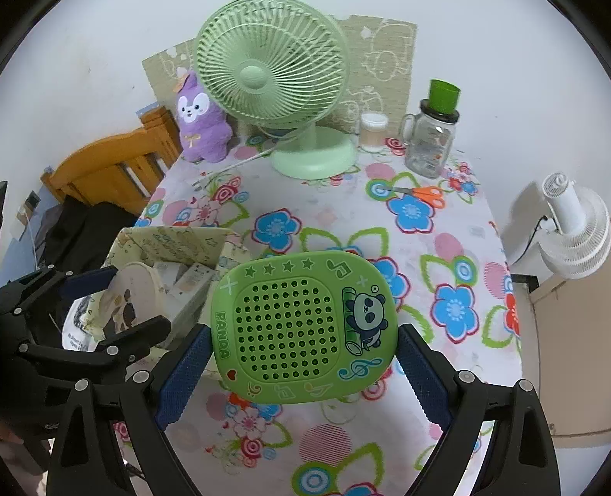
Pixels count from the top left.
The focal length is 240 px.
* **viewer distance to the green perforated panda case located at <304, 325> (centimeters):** 10.5
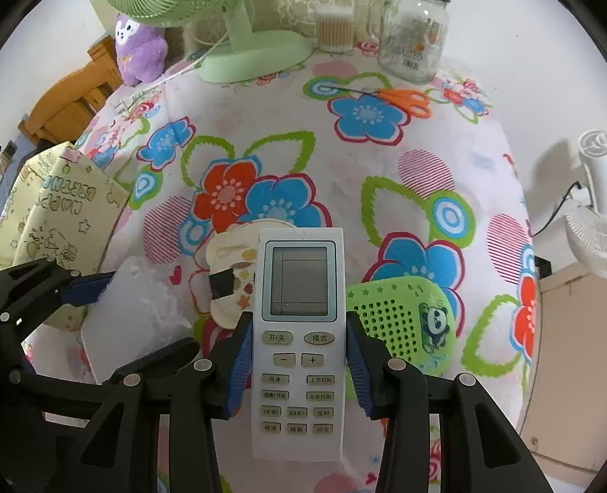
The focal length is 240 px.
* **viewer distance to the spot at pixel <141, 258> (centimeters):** 17.5
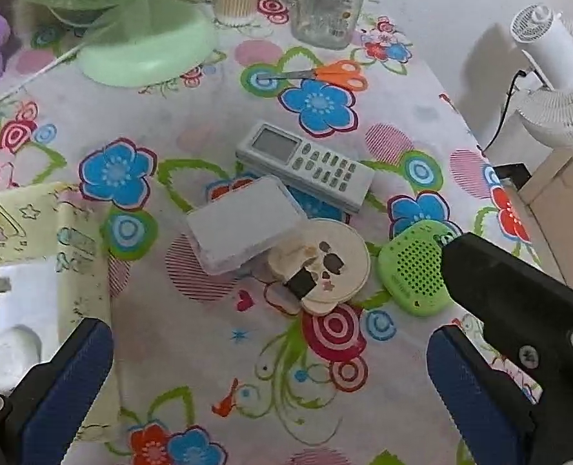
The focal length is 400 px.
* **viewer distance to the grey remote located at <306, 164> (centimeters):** 34.1
